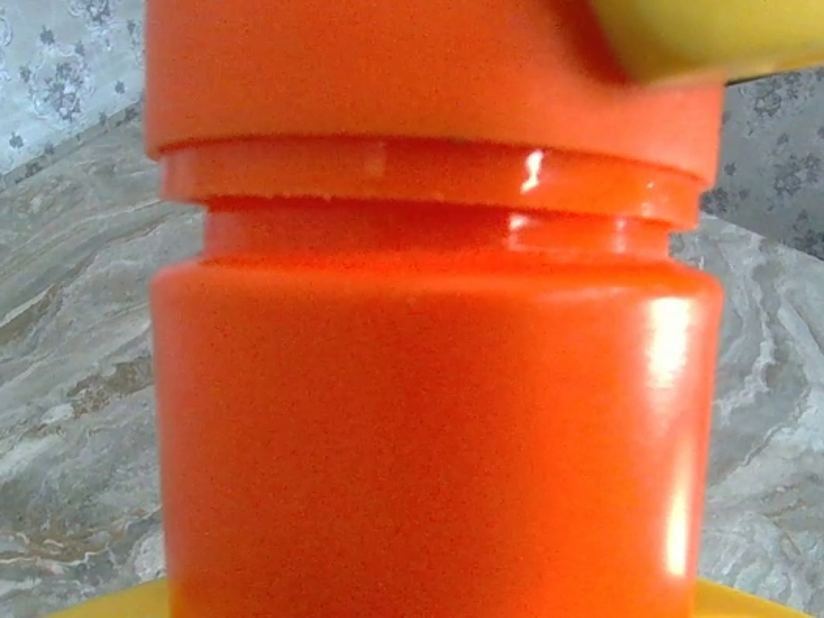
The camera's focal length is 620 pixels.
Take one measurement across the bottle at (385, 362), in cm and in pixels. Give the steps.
True span ≈ 5.1 cm
Edges: (155, 362), (715, 362)
Span in pixels = 715 − 155 = 560 px
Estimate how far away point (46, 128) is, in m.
0.519
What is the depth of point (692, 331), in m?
0.051
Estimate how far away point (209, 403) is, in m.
0.051
